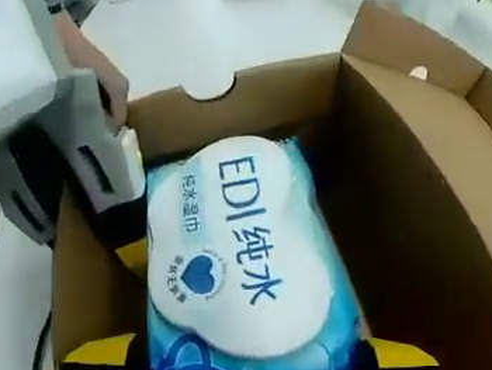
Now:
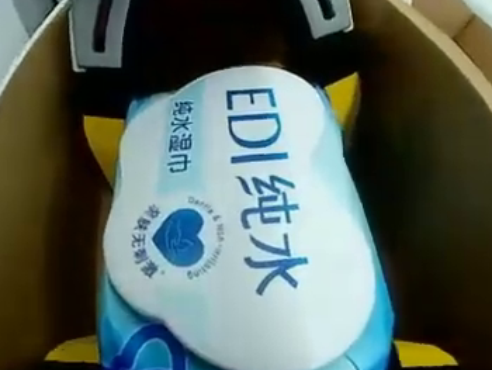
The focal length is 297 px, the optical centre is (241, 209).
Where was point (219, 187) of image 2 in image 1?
moved
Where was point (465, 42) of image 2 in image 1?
[475, 98]
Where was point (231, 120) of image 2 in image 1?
moved
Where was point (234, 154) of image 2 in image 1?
moved
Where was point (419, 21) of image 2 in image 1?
[458, 179]
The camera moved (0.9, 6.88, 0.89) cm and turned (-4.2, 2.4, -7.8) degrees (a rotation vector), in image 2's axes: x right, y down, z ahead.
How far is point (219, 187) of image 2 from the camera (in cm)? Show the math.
Same point in image 1: it moved, so can't triangulate
Depth by eye: about 8.3 cm
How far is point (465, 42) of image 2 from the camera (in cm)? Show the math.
Same point in image 1: (475, 98)
Lens distortion: too large to triangulate
Depth by eye: about 17.1 cm
